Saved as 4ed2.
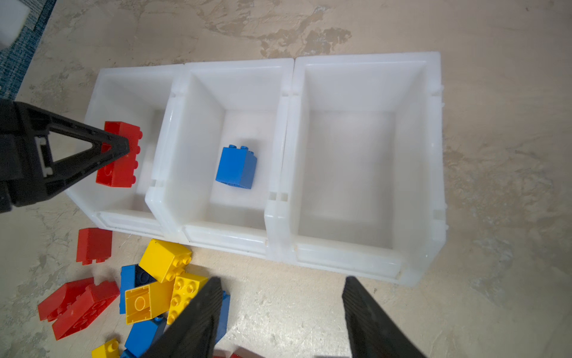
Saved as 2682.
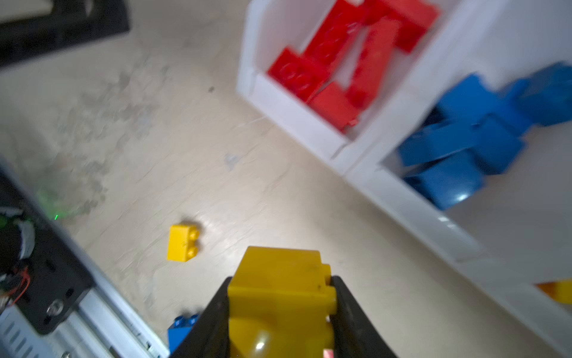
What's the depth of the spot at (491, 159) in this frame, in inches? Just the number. 6.7
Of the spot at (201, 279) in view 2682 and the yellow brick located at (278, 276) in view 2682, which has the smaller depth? yellow brick located at (278, 276) in view 2682
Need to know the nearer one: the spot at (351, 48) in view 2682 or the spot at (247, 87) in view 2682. spot at (247, 87) in view 2682
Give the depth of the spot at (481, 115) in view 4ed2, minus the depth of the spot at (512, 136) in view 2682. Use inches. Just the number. 1.9
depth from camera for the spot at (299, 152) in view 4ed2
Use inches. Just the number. 7.4
